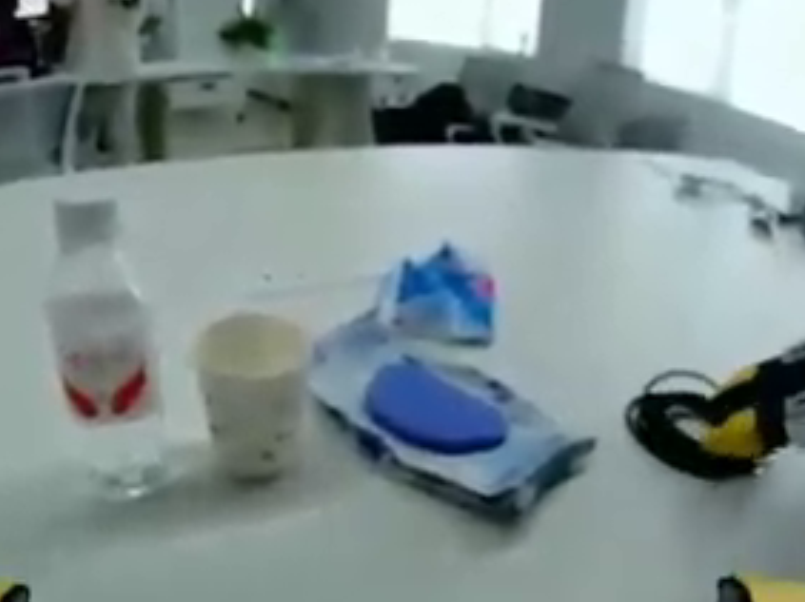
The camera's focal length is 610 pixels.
If the photo is rotated 180 degrees, on which side of the small blue packet seen at (438, 298) does the white paper cup seen at (252, 355) appear, left or right?
(1) right (2) left
-> (1)
In which direction, rightward or leftward from the camera, would a sideways sweep of the small blue packet seen at (438, 298) bring it into contact with the white paper cup seen at (252, 355)?
(1) leftward (2) rightward
-> (1)
